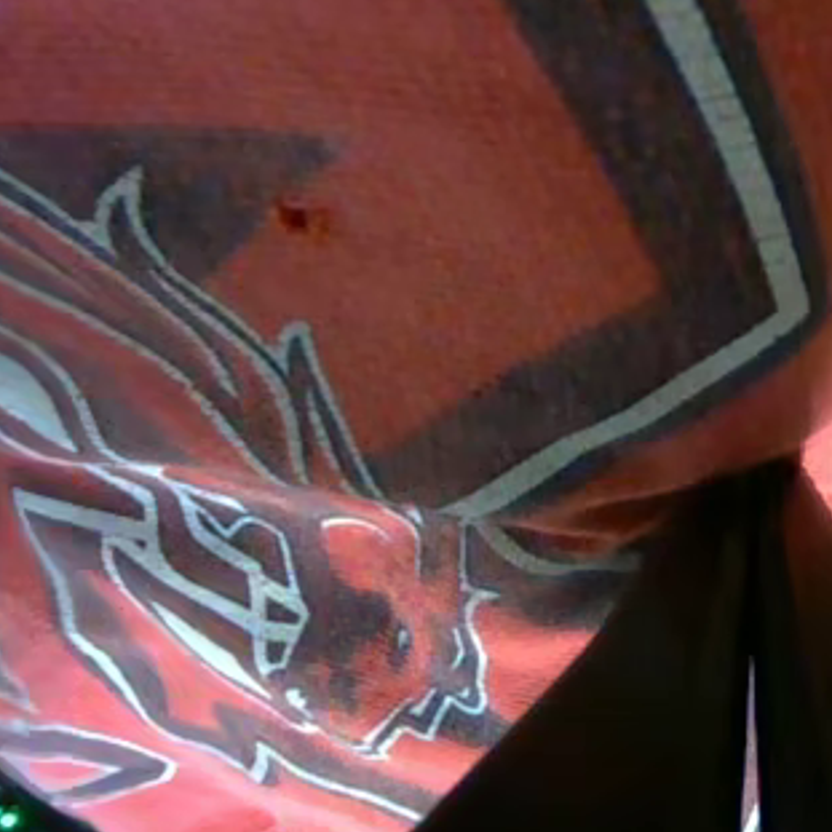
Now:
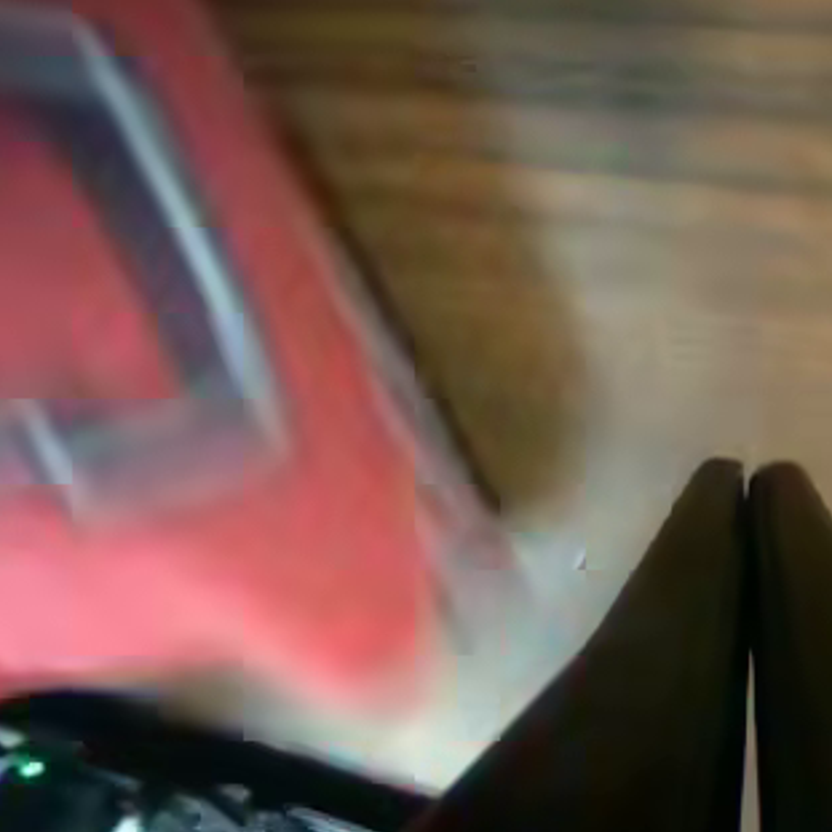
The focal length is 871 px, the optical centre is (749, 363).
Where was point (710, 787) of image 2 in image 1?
on the gripper
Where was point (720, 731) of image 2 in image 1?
on the gripper
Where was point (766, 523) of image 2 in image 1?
on the gripper
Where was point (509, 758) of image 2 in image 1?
on the gripper
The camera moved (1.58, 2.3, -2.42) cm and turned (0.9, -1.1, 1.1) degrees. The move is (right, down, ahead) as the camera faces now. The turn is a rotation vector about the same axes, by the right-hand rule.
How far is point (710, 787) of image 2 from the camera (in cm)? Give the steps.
In image 1: it moves with the camera, so can't triangulate
Depth: about 5.4 cm
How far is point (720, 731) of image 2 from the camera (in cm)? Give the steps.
In image 1: it moves with the camera, so can't triangulate
Depth: about 6.0 cm
